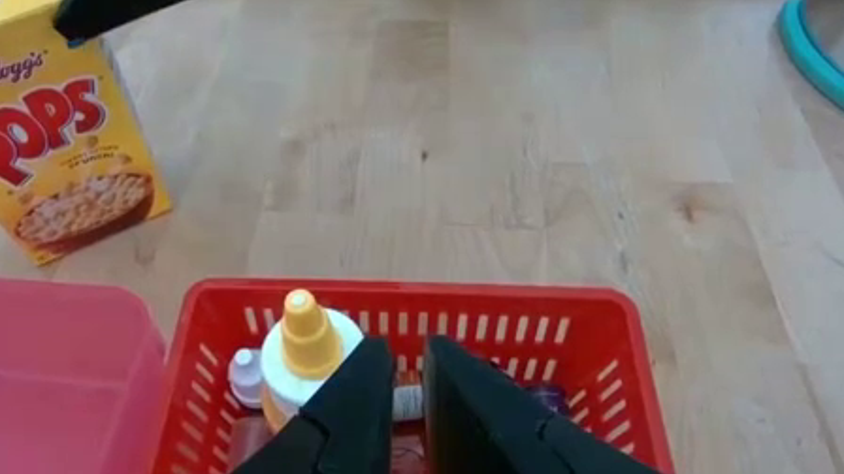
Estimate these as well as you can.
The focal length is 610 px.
Q: How much more must the gripper move forward for its fingers to be level with the red basket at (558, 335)? Roughly is fine. Tell me briefly.
A: Approximately 97 mm.
Q: What lateral offset separates the red basket from the gripper's fingertips? Roughly is fine. Tell me briefly.
A: Maybe 66 mm right.
